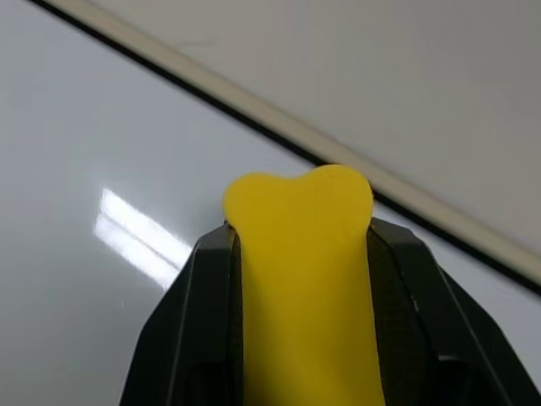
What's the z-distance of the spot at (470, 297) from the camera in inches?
2.8
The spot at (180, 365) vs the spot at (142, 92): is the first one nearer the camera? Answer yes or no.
yes
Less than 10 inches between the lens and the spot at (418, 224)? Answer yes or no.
yes
